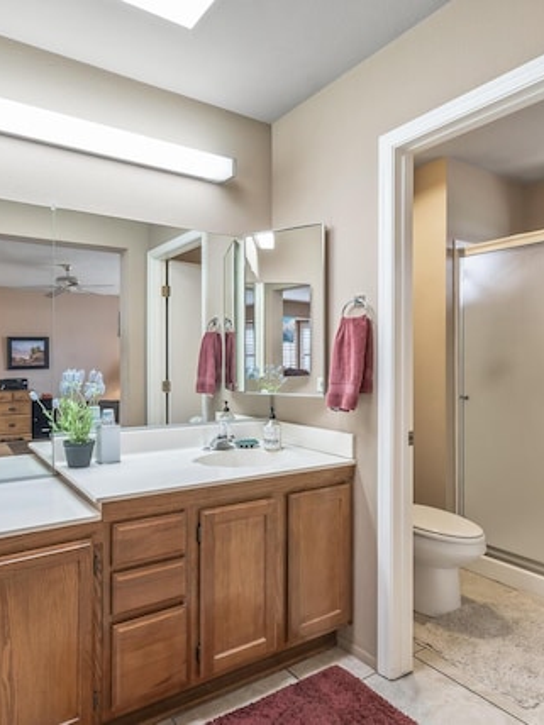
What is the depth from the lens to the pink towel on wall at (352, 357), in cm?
190.6
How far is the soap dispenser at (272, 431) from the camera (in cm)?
221.9
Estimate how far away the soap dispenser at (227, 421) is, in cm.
225.8
